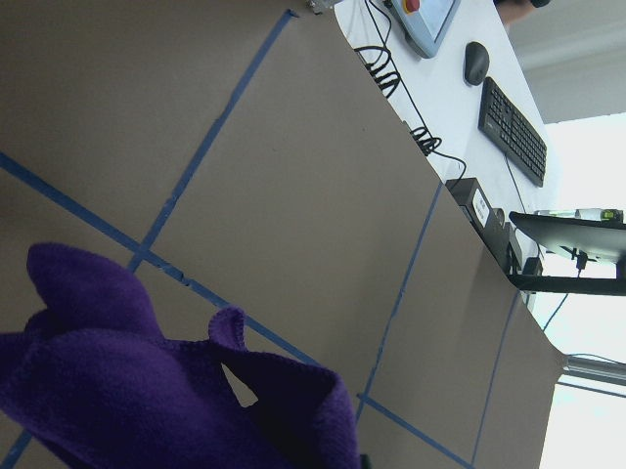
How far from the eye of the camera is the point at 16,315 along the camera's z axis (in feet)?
1.154

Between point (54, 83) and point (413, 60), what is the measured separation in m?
0.728

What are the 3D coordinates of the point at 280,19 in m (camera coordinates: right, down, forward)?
(-0.040, -0.260, 0.541)

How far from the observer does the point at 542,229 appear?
3.117 feet

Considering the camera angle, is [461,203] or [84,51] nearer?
[84,51]

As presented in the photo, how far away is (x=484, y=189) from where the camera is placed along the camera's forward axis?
116.0cm

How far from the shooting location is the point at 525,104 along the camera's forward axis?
4.545ft

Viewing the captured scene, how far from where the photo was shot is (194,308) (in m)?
0.462

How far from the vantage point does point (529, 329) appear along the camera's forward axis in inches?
43.99

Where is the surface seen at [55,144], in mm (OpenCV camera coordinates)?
(-211, -76, 371)

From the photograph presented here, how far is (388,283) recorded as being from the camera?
702mm

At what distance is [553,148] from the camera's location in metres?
1.561

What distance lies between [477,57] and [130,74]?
92.3 cm

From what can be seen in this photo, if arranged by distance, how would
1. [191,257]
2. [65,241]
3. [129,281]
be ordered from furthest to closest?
[191,257]
[65,241]
[129,281]

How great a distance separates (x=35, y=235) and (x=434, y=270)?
62.0 cm

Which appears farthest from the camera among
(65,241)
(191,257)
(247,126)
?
(247,126)

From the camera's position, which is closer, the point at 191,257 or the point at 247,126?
the point at 191,257

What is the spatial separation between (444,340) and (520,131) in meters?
0.773

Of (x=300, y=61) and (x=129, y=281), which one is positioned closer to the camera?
(x=129, y=281)

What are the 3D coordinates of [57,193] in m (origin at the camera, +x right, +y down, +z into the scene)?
(-0.210, -0.035, 0.372)

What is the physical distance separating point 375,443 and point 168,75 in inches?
22.44

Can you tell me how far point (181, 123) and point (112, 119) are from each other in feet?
0.221

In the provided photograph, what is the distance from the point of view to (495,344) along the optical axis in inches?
38.58
